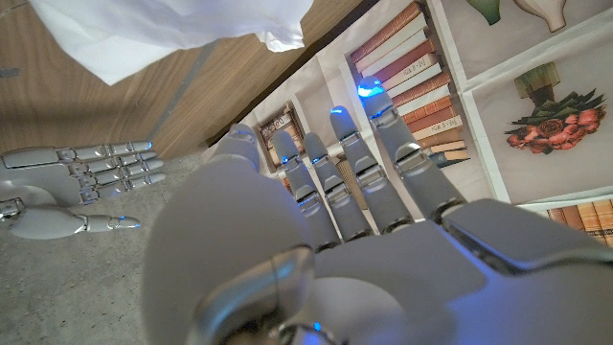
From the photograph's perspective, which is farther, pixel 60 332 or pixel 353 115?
pixel 60 332

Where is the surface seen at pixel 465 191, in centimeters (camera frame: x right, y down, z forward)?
(27.9, 1.3, 37.3)

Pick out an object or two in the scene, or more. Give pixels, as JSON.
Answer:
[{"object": "napkin", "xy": [164, 28]}]

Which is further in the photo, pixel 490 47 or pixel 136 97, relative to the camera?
pixel 136 97

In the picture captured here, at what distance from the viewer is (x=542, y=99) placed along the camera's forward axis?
0.982ft

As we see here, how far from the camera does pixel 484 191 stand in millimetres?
358

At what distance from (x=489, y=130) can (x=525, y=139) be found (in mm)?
45

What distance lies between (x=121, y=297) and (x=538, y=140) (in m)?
1.043

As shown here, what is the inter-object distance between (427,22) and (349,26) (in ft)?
0.504

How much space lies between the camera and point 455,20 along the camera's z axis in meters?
0.322

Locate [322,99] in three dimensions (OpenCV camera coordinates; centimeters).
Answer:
(3.4, -17.5, 48.2)

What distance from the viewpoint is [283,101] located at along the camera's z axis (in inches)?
21.54

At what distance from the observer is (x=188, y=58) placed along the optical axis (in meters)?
0.355

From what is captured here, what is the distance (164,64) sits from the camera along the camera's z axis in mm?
346

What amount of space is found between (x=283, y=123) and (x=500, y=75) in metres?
0.433

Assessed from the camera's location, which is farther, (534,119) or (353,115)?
(353,115)

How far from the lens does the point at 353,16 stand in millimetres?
418

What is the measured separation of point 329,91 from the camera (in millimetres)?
467
